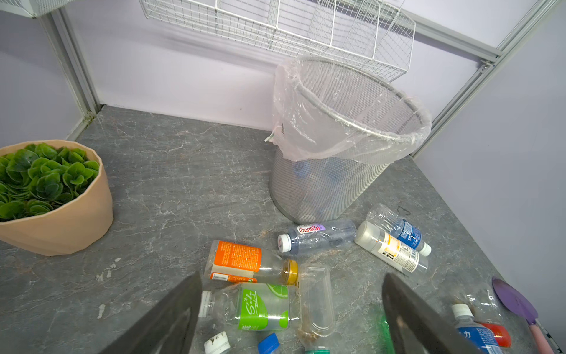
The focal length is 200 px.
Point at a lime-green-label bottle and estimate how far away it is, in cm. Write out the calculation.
Pixel: (264, 314)
Edge pixels: (241, 305), (289, 309)
Apparent size = √((289 - 241)² + (309 - 305)²) = 48 px
True size ≈ 7.3 cm
Depth = focal length · true size / apparent size = 200 · 7.3 / 48 = 30.4 cm
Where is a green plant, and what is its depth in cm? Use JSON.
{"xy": [50, 185], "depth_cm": 26.7}
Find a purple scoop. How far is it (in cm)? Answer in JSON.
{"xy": [513, 300], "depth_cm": 50.1}
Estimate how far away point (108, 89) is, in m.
0.549
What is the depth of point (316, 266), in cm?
42.7
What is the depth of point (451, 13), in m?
0.559
